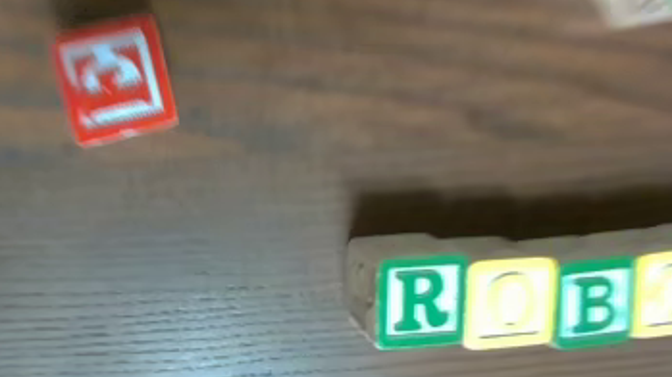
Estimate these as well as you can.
Question: distance from camera to point x=91, y=333? (Unit: cm) Return JSON.
Answer: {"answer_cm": 20.1}

Question: How far is it from point x=543, y=291 over to point x=518, y=279? (Unit: cm) Return JSON.
Answer: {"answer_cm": 1.0}

Question: Where along the depth axis is point x=459, y=220, counting from the camera? (Unit: cm) Return JSON.
Answer: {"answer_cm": 23.5}

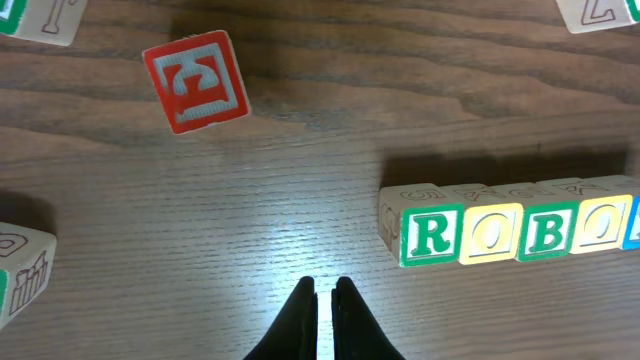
Question: distance from camera to point x=65, y=326? (Unit: cm) Return JSON.
Answer: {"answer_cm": 16.2}

Question: How far is it from point x=65, y=326 over to point x=29, y=228? (Unit: cm) Return JSON.
Answer: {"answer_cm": 5.5}

Question: Where along the depth axis is point x=419, y=90, counting from the camera? (Unit: cm) Return JSON.
Answer: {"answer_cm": 15.7}

